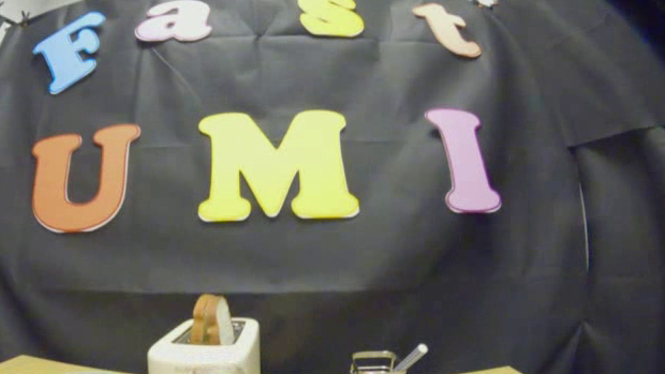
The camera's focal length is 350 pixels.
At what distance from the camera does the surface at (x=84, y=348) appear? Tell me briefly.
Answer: Looks like 56.1 centimeters.
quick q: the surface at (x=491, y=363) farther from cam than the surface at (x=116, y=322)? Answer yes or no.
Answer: Yes
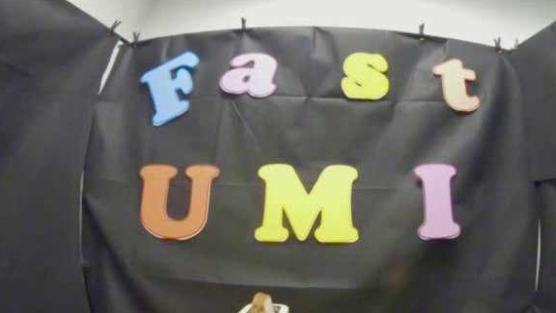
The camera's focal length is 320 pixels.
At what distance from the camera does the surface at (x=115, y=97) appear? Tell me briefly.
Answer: Looks like 137.8 centimeters.
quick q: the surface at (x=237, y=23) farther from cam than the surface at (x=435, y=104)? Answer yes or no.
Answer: Yes
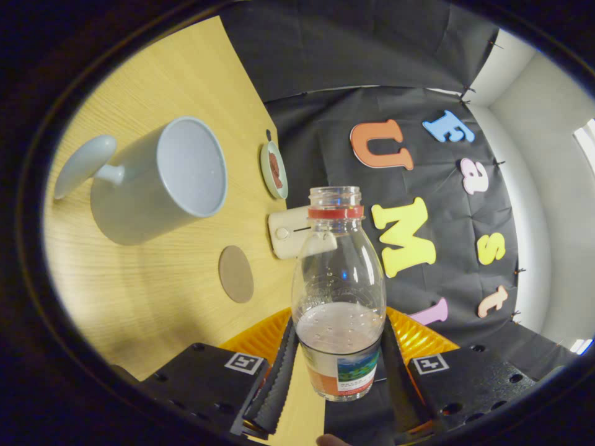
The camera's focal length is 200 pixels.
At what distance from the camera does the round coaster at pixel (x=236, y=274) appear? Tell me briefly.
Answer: Looks like 32.0 centimeters.
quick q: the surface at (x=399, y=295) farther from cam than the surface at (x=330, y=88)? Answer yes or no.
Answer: No
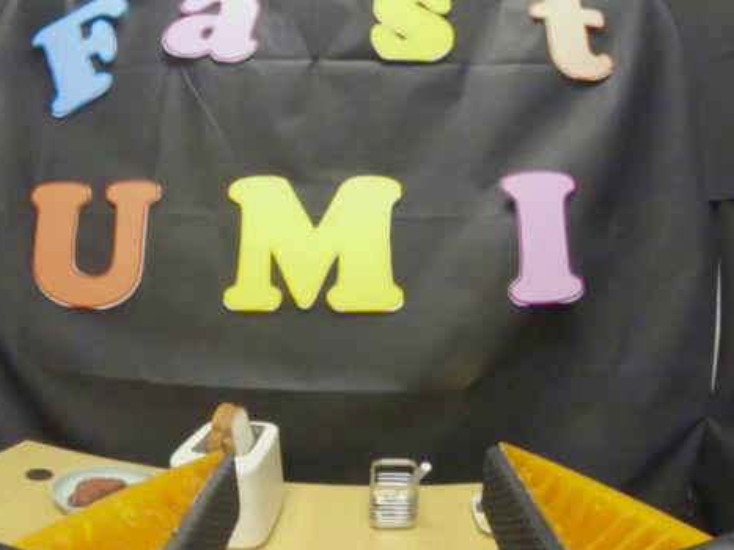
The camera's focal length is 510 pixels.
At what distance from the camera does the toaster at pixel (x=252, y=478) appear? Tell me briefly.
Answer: Looks like 62.7 centimeters.
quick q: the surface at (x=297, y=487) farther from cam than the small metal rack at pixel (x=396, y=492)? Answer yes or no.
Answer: Yes
